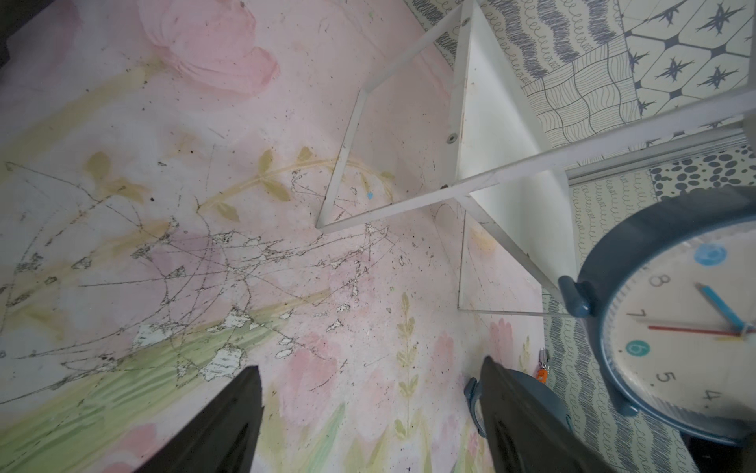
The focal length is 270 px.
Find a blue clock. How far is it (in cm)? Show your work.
Location: (662, 293)
Opposite edges: (657, 203), (657, 418)
Span in the image = 418 - 203 = 215 px
Real span ≈ 11.2 cm
Distance = focal length × real span / span in the image = 270 × 11.2 / 215 = 14.1 cm
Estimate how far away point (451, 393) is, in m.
0.39
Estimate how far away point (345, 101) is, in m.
0.34
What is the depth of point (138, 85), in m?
0.20
